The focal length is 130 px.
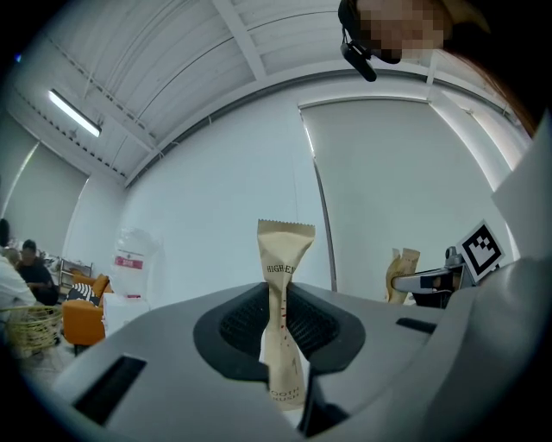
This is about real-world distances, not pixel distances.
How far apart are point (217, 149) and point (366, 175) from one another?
3.876 feet

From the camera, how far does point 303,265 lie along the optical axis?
0.487 m

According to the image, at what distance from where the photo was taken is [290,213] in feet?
1.912

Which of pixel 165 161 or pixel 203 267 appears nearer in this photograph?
pixel 203 267

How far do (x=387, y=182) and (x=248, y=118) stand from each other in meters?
1.300

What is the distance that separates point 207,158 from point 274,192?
84.7 cm

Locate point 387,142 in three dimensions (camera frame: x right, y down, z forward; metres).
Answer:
(0.788, -0.544, 0.663)

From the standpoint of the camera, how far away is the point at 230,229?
2.160 feet

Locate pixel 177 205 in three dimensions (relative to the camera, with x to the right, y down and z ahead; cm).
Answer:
(-81.5, -12.1, 93.5)

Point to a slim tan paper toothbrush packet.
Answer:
(285, 260)

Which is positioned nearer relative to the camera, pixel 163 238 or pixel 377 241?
pixel 377 241

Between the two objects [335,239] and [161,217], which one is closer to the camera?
[335,239]

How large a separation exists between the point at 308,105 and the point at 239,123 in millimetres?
751

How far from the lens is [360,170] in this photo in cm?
65.1

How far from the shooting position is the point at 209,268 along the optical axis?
2.015 ft

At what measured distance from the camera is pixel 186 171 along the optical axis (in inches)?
43.81

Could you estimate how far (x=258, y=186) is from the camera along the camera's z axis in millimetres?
705

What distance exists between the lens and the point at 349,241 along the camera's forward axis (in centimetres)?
53.5
